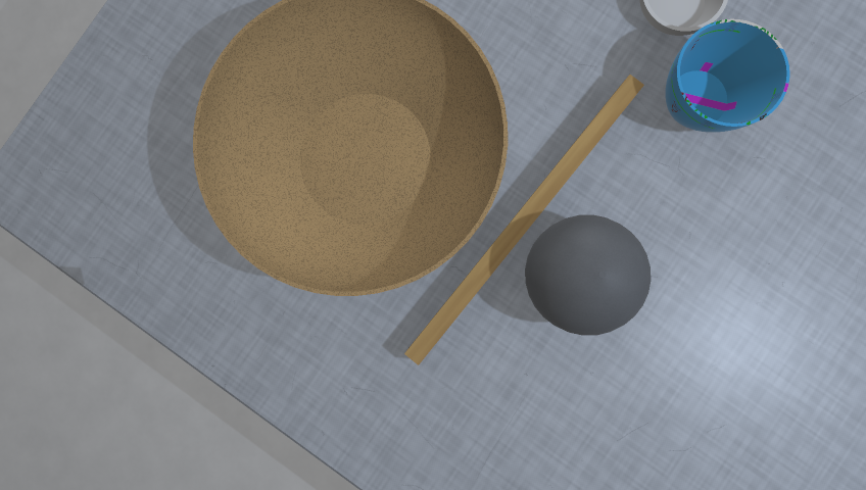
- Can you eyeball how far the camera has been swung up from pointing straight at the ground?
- 5°
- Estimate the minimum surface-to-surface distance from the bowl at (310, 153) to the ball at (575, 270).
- 3.3cm
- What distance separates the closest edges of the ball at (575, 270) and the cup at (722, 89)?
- 7.2cm
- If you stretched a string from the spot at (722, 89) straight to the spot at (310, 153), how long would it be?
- 26.1cm
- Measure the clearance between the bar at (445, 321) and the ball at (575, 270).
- 0.9cm
